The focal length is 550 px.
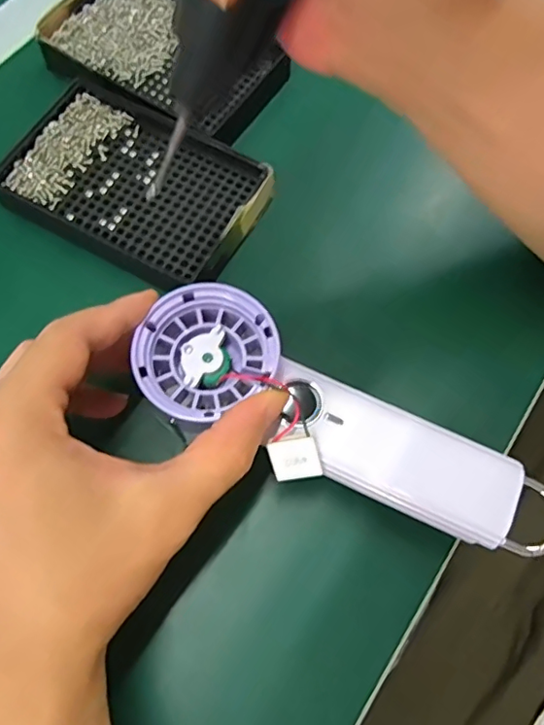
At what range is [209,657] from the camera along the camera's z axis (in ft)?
0.799

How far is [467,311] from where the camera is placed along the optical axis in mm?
358

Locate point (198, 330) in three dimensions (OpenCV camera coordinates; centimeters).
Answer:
(-3.3, -1.4, 24.6)

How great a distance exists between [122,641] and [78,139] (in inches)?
10.62

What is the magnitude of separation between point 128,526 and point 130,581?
0.062ft

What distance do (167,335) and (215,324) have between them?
22 mm

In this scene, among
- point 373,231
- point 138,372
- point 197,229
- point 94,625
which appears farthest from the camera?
point 373,231

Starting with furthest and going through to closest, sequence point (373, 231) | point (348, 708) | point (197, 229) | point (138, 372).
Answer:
point (373, 231), point (197, 229), point (348, 708), point (138, 372)

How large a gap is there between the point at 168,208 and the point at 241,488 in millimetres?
161

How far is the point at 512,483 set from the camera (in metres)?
0.235

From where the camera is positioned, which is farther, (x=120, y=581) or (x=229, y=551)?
(x=229, y=551)

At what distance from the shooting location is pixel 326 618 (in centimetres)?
26.8

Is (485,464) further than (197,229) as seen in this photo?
No

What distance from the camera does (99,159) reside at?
12.52 inches

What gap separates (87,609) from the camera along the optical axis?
0.587 ft

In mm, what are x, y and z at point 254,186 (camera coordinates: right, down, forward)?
(-10, -102, 315)

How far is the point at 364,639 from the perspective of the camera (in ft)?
0.882

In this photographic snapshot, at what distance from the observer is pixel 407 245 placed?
0.359m

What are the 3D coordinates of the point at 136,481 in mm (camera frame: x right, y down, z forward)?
(-48, 42, 193)

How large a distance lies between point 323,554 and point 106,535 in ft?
0.416

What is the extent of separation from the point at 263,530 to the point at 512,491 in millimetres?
115

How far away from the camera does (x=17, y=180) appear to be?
30.7cm

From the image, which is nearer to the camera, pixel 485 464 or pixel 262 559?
pixel 485 464
